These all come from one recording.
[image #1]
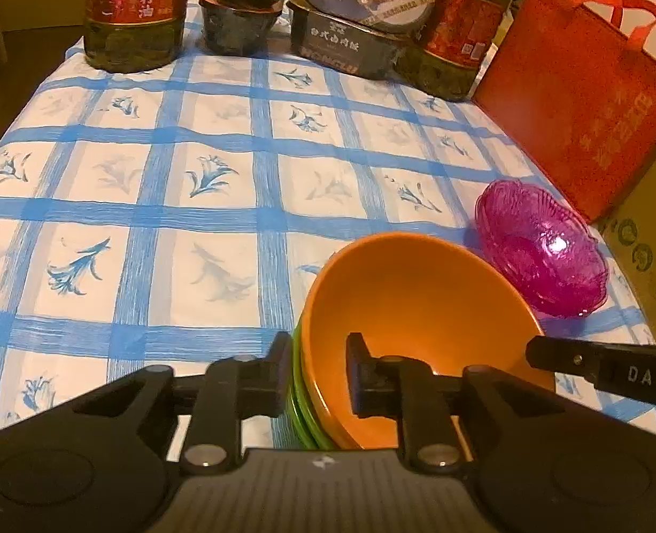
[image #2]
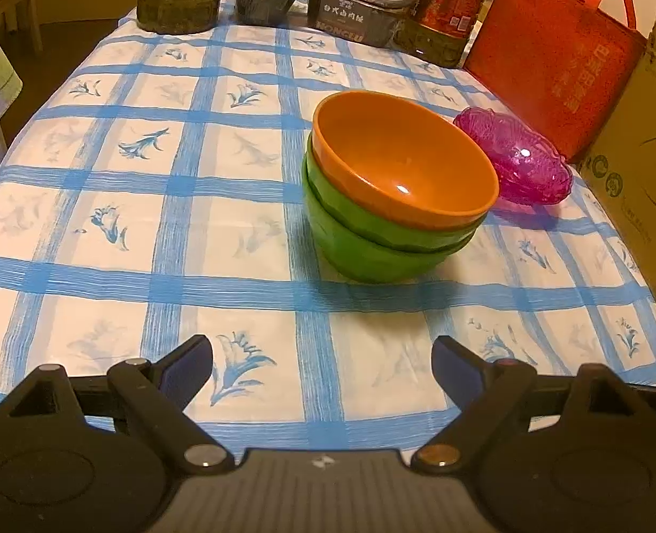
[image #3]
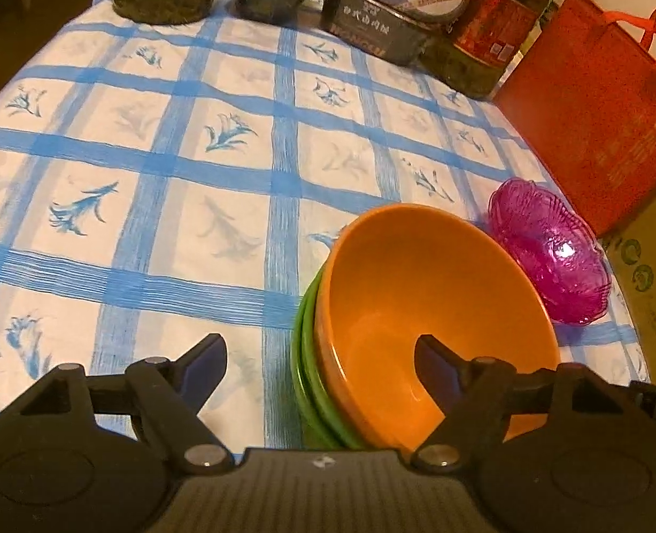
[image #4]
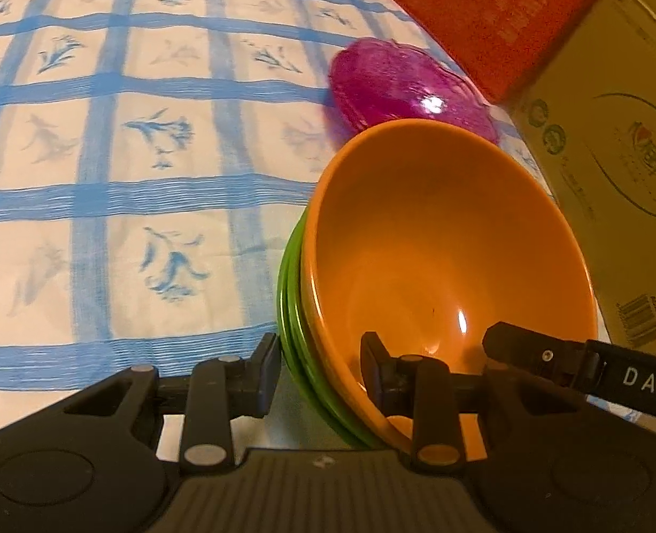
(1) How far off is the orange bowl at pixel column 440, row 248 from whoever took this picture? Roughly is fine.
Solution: Approx. 201 mm.
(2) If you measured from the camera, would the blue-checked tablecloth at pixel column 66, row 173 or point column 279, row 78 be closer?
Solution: The blue-checked tablecloth at pixel column 66, row 173.
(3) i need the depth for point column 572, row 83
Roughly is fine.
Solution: Approx. 403 mm.
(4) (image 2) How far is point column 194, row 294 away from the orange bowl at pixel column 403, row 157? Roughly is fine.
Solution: Approx. 214 mm.
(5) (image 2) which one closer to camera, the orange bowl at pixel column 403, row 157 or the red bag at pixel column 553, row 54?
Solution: The orange bowl.
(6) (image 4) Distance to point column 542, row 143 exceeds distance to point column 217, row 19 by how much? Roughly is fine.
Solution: Approx. 97 mm.
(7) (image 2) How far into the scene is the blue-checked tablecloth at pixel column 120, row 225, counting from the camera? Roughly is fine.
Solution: Approx. 307 mm.
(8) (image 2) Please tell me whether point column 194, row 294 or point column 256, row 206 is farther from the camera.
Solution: Point column 256, row 206.
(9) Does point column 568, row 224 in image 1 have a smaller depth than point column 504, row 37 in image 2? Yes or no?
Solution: Yes.
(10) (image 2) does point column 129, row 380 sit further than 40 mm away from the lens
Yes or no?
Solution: Yes.
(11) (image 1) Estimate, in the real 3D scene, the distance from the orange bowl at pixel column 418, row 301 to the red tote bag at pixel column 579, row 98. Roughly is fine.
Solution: Approx. 491 mm.
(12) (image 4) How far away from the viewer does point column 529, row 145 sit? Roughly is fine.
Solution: Approx. 490 mm.
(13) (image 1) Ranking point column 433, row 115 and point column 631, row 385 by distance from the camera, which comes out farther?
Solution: Point column 433, row 115.
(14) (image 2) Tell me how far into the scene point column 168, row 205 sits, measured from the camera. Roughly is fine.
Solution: Approx. 334 mm.
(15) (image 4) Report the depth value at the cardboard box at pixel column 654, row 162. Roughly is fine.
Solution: Approx. 312 mm.
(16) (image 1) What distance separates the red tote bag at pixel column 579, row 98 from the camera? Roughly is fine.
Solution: Approx. 476 mm.
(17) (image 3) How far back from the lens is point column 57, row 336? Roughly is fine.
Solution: Approx. 209 mm.
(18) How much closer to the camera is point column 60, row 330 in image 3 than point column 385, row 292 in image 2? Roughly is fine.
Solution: 121 mm.
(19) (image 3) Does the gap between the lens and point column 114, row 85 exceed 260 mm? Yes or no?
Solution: Yes.
